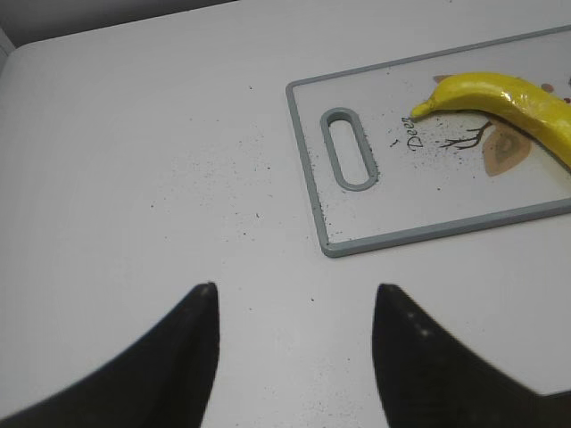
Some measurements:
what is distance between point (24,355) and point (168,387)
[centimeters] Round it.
35
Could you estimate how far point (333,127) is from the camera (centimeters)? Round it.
45
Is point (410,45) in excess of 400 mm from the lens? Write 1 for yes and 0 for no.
1
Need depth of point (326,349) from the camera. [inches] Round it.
13
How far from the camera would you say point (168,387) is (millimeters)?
78
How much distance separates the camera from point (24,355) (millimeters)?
352
